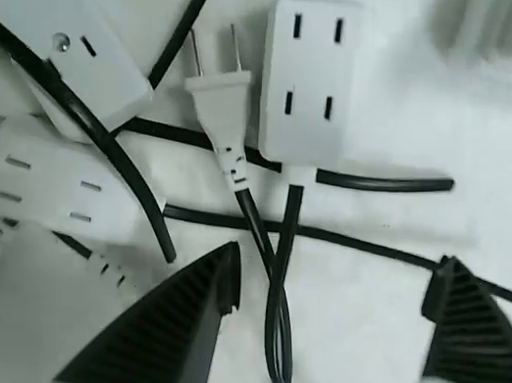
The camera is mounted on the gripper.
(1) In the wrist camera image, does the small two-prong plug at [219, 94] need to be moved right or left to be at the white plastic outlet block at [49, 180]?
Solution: Left
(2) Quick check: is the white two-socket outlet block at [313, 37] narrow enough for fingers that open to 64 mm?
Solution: Yes
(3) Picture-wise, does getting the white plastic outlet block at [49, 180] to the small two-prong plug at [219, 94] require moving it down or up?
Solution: Up
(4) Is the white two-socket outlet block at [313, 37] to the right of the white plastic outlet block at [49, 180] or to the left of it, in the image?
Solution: Right
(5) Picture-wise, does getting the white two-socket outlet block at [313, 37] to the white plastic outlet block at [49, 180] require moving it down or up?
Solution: Down
